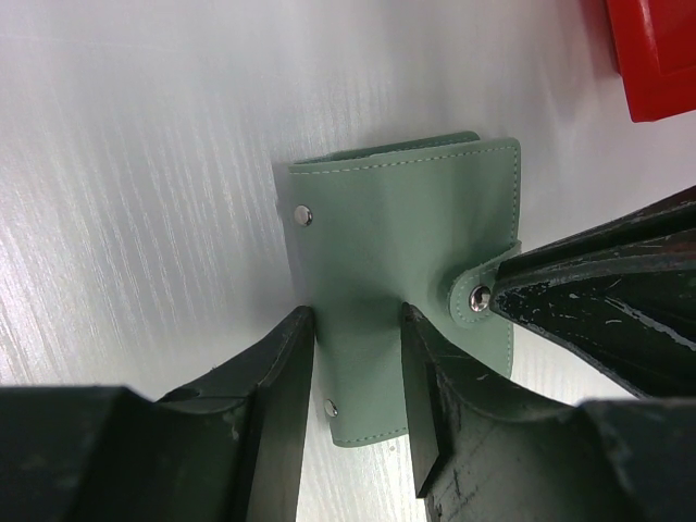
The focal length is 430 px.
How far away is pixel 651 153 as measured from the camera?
193 millimetres

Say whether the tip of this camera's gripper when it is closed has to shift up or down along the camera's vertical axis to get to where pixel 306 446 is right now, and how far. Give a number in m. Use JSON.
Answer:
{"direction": "down", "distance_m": 0.052}

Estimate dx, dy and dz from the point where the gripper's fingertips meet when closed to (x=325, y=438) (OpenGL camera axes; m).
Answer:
(-0.012, -0.050, -0.017)

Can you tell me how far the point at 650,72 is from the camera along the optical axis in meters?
0.141

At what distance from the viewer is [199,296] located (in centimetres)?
13.7

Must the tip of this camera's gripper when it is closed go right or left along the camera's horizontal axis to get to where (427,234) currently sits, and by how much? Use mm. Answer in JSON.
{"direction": "right", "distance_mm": 24}

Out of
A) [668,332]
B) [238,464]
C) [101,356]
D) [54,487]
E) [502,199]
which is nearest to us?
[54,487]

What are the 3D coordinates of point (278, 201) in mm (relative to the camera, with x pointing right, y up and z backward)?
(-24, 20, -139)

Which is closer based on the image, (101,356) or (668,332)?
(668,332)

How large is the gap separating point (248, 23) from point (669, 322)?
0.143 meters

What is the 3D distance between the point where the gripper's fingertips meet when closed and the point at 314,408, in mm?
41

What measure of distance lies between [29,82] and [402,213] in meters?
0.109

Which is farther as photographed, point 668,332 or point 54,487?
point 668,332

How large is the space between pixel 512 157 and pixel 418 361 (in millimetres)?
89

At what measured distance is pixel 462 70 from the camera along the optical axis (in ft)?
0.497

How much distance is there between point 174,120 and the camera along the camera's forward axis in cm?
12.4

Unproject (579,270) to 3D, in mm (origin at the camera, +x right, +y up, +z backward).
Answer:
(63, -2, -117)

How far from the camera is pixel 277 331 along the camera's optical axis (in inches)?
4.52

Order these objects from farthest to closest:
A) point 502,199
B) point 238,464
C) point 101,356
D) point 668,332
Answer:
point 502,199 → point 101,356 → point 668,332 → point 238,464

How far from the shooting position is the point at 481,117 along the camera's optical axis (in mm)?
158

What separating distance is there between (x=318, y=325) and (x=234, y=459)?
88mm

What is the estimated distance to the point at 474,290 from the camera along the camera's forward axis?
15.2 centimetres

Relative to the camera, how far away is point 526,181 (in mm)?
172

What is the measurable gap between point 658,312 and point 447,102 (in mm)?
94

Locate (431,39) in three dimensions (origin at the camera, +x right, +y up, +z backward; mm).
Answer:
(27, 76, -145)

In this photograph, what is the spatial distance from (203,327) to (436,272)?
0.266 ft

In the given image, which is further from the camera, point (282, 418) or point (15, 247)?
point (15, 247)
